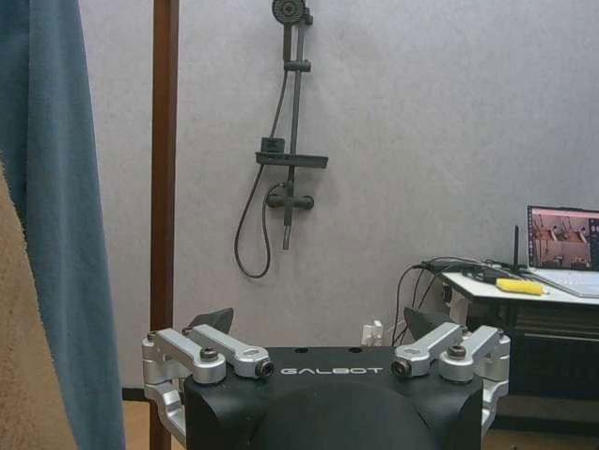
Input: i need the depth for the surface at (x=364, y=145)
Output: 1530 mm
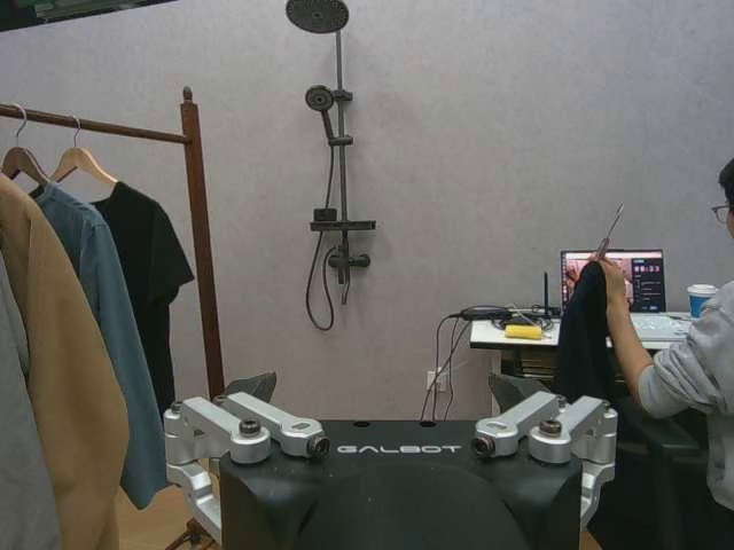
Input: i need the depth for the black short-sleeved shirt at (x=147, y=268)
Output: 1002 mm
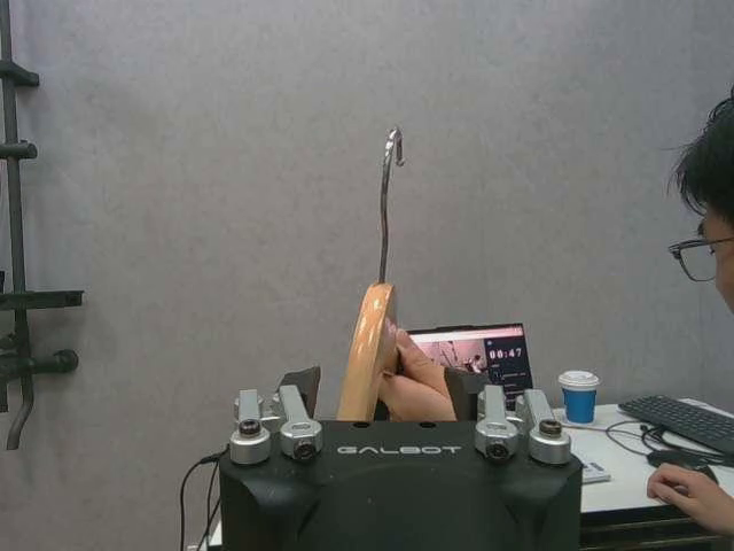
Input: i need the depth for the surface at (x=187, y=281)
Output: 1184 mm
